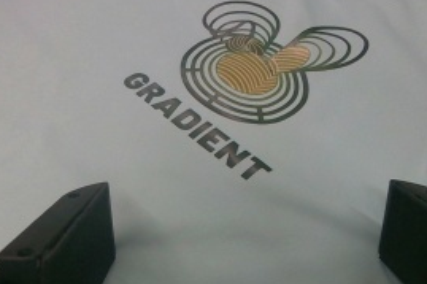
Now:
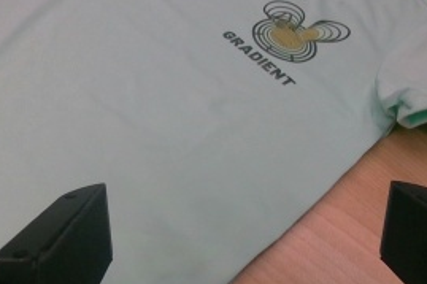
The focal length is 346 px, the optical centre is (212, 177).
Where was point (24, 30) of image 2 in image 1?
out of view
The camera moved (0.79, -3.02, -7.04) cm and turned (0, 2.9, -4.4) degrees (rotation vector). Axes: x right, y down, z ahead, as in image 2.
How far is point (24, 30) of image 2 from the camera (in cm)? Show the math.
In image 1: out of view, so can't triangulate
Estimated depth ≈ 24.5 cm
